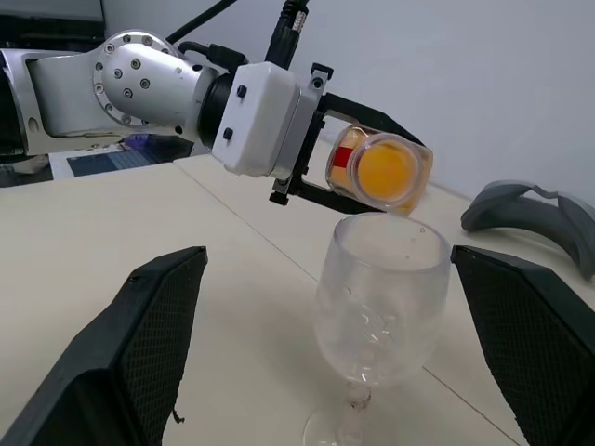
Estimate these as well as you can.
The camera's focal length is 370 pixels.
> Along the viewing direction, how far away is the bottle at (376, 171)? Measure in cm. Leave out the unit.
18.8
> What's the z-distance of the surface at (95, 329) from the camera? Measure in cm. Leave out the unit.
6.5
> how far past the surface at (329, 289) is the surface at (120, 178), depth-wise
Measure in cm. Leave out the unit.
41.9
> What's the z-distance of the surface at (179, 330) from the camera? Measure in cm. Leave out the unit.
8.1
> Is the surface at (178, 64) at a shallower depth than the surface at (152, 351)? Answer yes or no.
no
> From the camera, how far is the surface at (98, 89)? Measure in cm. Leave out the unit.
21.0
